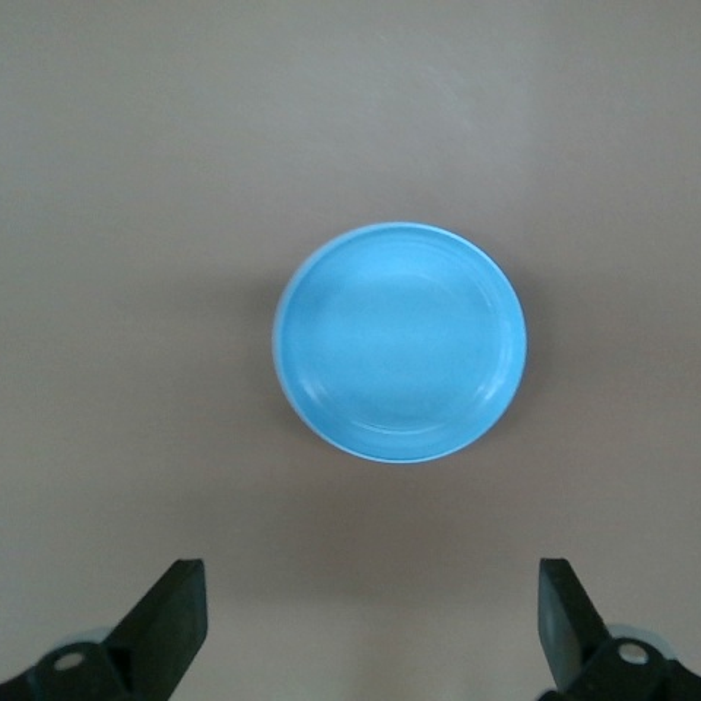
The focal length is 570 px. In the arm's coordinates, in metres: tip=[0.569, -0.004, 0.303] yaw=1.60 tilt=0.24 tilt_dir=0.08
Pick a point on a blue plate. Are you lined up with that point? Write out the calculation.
Blue plate: at (399, 339)
Where the gripper would land: (390, 311)
Error right in the image ≈ 0.006 m
Error up in the image ≈ -0.023 m
Image right, in the arm's axes = (cos(yaw), sin(yaw)) = (cos(1.60), sin(1.60)) = (-0.029, 1.000)
Image up, in the arm's axes = (-sin(yaw), cos(yaw)) = (-1.000, -0.029)
Move = error right × image right + error up × image up = 0.006 × (-0.029, 1.000) + (-0.023) × (-1.000, -0.029) = (0.023, 0.007) m
Target = tip + move = (0.569, -0.004) + (0.023, 0.007) = (0.592, 0.003) m
Distance to move = √(0.023² + 0.007²) = 0.024 m
Lined up (within 0.02 m)? 0.024 ≥ 0.02, so no
